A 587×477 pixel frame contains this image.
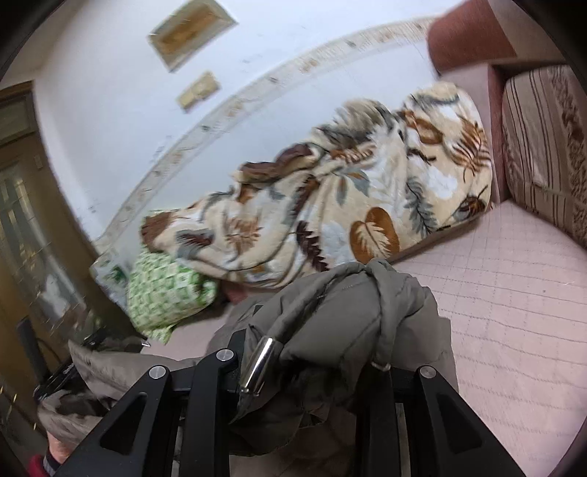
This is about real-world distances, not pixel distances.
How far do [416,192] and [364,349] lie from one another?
1.412 ft

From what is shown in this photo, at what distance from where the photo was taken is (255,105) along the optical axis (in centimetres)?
64.1

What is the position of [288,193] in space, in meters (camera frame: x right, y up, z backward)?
(-0.004, 0.147, -0.544)

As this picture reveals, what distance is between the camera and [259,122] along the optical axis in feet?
2.199

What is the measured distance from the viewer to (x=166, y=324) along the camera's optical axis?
70.0 cm

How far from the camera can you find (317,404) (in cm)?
7.6

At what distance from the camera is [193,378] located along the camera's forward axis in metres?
0.062

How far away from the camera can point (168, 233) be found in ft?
2.032

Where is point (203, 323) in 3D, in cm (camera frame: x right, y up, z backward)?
(-28.5, -23.1, -68.1)

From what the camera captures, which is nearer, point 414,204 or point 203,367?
point 203,367

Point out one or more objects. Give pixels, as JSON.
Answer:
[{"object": "striped cushion", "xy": [542, 146]}]

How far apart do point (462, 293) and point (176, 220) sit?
787 millimetres

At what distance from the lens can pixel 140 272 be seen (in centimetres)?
71.1

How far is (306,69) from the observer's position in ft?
1.830

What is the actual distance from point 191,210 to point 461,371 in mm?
834

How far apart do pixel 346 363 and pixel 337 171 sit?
0.517 meters

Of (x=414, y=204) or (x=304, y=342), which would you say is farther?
(x=414, y=204)
